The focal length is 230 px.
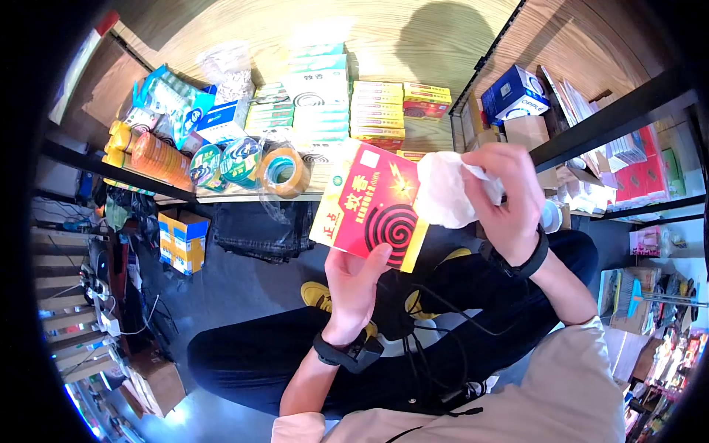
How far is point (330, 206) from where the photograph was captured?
0.26 metres

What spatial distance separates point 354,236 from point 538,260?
0.24 metres

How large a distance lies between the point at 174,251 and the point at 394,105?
930 millimetres

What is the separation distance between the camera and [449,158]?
0.733 feet

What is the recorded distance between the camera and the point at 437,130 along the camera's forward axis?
25.83 inches

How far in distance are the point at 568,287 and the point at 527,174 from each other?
0.20m

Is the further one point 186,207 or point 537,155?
point 186,207

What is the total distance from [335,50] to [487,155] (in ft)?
1.36

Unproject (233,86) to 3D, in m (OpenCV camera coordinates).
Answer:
(-0.362, -0.363, 0.396)

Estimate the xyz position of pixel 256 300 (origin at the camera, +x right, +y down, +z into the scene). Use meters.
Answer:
(-0.445, 0.254, 0.721)

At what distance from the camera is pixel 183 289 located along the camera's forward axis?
70.1cm

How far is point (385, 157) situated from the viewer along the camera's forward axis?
0.27 metres

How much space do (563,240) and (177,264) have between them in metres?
1.17

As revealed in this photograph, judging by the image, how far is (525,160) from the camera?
0.531 feet

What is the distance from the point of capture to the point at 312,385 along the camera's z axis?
284 millimetres

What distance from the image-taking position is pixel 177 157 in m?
0.50

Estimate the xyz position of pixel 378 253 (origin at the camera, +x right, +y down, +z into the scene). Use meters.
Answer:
(0.001, 0.026, 0.265)

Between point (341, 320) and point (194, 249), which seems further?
point (194, 249)

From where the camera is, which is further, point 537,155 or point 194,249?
point 194,249

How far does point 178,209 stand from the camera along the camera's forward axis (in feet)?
2.30

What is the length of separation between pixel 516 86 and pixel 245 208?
913mm
